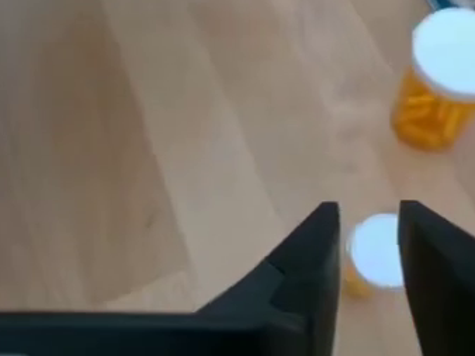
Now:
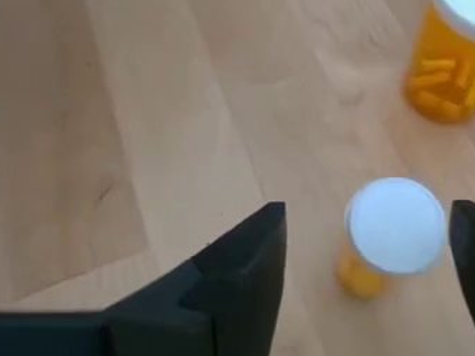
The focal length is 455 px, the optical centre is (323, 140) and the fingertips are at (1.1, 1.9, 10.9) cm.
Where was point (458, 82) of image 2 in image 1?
[438, 116]
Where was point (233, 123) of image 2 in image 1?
[252, 158]
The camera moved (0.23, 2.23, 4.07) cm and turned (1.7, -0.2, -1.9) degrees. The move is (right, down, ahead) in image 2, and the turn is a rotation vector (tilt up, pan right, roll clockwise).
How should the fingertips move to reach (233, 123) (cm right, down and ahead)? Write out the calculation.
In image 1: (252, 158)
Lens distortion: small
Without the rotation = (252, 158) rotated by (-1.7, 0.2, 1.9) degrees = (253, 169)
Disparity in y = 169 − 123 = 46 px
Pixels from centre = 169 − 140 = 29 px
Depth = (focal length × move down − pixels from centre × move ahead) / disparity = (455 × 2.23 − 29 × 4.07) / 46 = (1014.65 − 118.03) / 46 = 896.62 / 46 = 19.5 cm
Right of the camera = (x − centre x) × depth / focal length = (233 − 323) × 19.5 / 455 = -3.9 cm
Down from the camera = (y − centre y) × depth / focal length = (123 − 140) × 19.5 / 455 = -0.7 cm
From the fingertips = (right, down, depth) − fingertips = (-3.9, -0.7, 19.5) − (1.1, 1.9, 10.9) = (-5.0, -2.6, 8.6) cm
Is that point where the fingertips would close? no
